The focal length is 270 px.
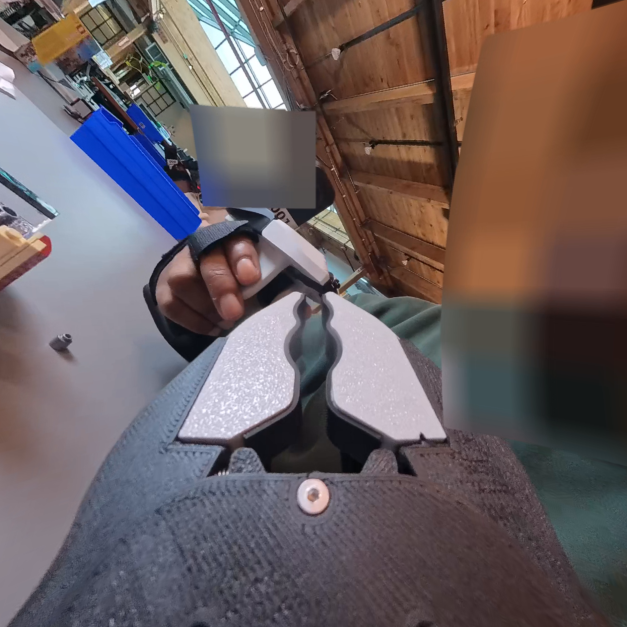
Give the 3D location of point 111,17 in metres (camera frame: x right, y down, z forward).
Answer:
(-3.509, -5.134, 4.682)

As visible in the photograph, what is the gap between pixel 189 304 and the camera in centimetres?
19.8

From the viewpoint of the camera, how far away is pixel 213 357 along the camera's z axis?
8.7cm

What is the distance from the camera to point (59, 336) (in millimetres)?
159

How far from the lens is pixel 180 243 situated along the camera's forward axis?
213mm

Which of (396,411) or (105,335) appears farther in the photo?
(105,335)

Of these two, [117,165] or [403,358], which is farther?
[117,165]

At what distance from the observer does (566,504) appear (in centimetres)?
17.5

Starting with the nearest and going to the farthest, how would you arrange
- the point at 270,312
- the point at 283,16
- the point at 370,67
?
the point at 270,312
the point at 370,67
the point at 283,16

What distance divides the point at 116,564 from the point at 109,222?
42.3cm

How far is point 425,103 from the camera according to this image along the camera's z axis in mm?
2789

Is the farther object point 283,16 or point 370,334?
point 283,16

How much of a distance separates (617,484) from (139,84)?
736.5 centimetres

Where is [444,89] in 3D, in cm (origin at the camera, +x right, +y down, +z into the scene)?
(117.6, -200.3, 239.7)

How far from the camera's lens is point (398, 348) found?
91 mm

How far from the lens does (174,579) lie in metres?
0.04

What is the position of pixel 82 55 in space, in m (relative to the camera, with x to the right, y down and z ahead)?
(-0.719, -0.801, 0.839)

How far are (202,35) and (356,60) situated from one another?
11.692ft

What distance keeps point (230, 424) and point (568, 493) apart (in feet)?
0.80

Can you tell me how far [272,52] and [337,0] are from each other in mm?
1546

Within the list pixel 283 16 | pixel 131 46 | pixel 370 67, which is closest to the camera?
pixel 370 67

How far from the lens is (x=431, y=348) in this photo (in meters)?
0.29

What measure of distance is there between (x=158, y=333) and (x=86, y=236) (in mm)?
131
